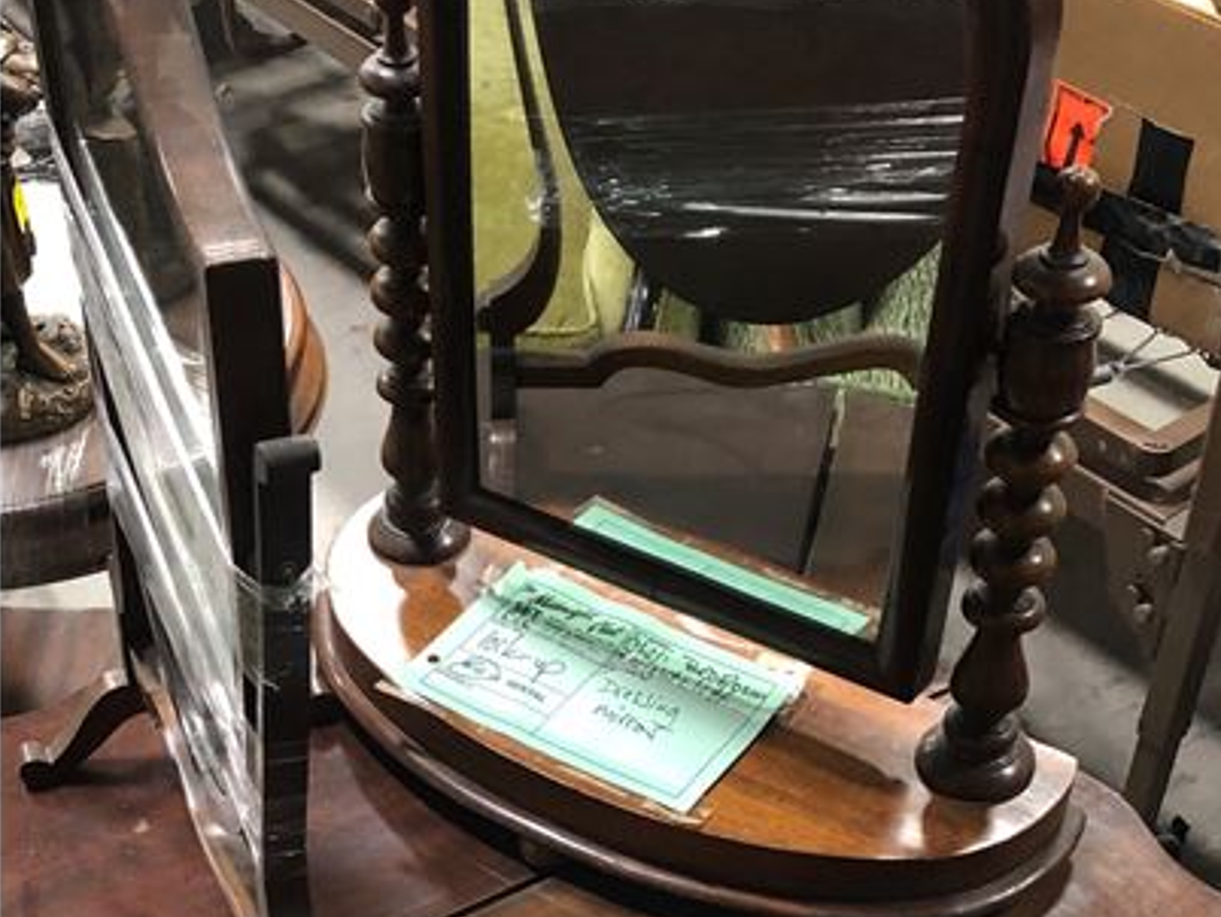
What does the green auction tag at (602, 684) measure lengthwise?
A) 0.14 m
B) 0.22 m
B) 0.22 m
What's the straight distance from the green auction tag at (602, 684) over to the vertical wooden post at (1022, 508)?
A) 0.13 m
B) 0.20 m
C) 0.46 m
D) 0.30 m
D) 0.30 m
